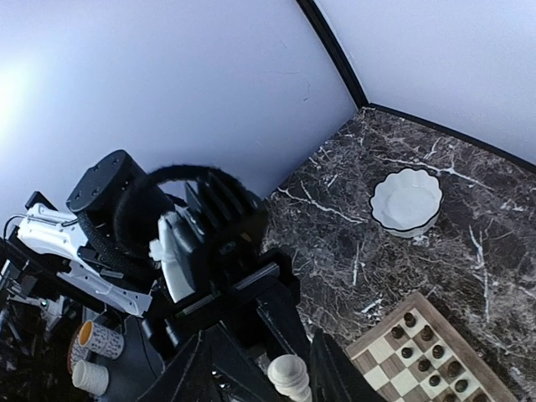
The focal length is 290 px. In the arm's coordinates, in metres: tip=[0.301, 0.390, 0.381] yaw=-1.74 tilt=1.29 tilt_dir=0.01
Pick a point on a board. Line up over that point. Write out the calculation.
Board: at (394, 374)
Going straight down, the gripper lands at: (297, 362)
Gap right in the picture ~ 0.000 m
Gap up in the picture ~ 0.029 m, ignoring height (the point only appears below the landing spot because of the viewpoint)
Picture right, in the arm's axes = (cos(yaw), sin(yaw)) = (cos(-1.74), sin(-1.74)) = (-0.168, -0.986)
Picture up, in the arm's axes = (-sin(yaw), cos(yaw)) = (0.986, -0.168)
Move = gap right * picture right + gap up * picture up = 0.000 * (-0.168, -0.986) + 0.029 * (0.986, -0.168) = (0.029, -0.005) m
Target = tip + move = (0.301, 0.390) + (0.029, -0.005) = (0.330, 0.385) m
Length of the move = sqrt(0.029**2 + (-0.005)**2) = 0.029 m
Lined up before moving (within 0.02 m)? 0.029 >= 0.02, so no
